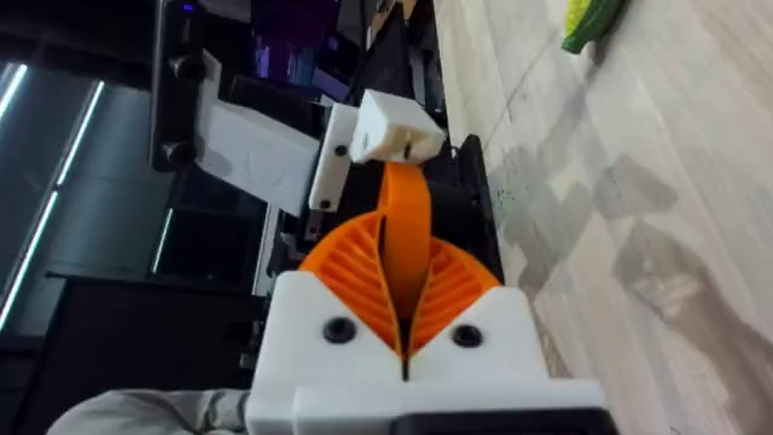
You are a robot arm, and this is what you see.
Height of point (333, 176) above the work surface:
18.0 cm
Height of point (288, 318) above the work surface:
20.7 cm
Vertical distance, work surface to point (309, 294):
20.2 cm
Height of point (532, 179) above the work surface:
0.0 cm
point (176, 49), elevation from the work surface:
29.2 cm
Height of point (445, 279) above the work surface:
16.2 cm
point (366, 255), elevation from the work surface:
18.5 cm
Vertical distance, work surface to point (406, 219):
17.0 cm
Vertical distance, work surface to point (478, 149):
0.0 cm
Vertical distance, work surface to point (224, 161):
25.4 cm
